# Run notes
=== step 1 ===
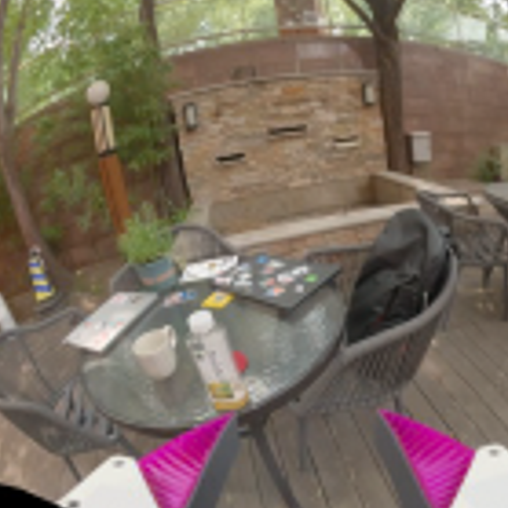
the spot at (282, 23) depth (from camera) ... 3.12 metres
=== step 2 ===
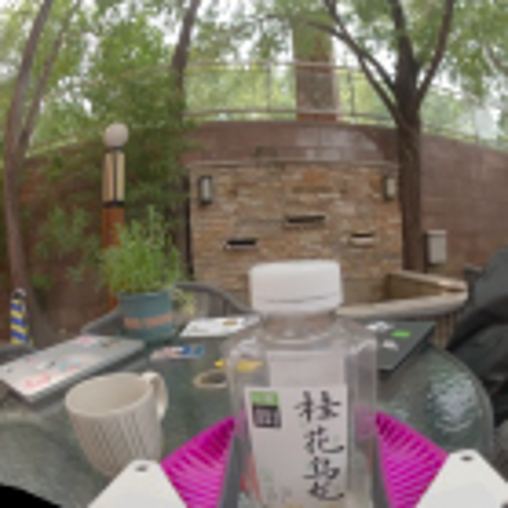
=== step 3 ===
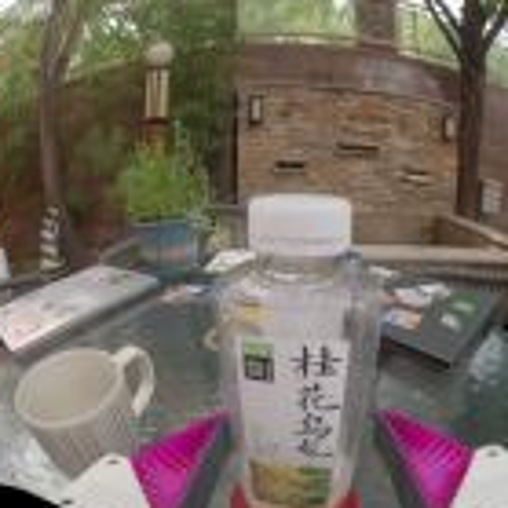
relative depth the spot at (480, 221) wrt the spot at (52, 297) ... 2.72 metres
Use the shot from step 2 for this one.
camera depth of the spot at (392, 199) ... 3.55 metres
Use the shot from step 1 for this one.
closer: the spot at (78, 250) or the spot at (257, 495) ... the spot at (257, 495)
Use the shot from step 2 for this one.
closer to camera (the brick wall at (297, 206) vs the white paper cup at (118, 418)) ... the white paper cup
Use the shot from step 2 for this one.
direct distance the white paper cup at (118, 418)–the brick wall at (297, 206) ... 3.38 metres
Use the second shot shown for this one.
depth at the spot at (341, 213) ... 3.51 metres
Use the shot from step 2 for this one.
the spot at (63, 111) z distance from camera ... 2.70 metres
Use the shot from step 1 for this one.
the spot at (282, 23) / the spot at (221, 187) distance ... 2.23 metres
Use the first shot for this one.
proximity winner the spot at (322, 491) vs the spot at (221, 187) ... the spot at (322, 491)
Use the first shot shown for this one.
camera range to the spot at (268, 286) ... 0.91 metres
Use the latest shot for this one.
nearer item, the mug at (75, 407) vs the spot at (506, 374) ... the mug at (75, 407)
